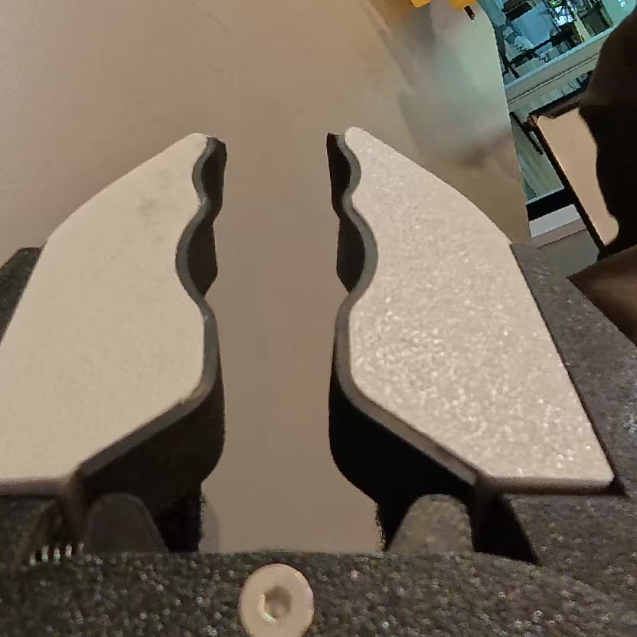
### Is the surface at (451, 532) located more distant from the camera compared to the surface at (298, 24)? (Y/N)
N

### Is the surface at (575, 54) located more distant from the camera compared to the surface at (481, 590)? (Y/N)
Y

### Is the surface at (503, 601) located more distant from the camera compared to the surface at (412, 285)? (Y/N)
N

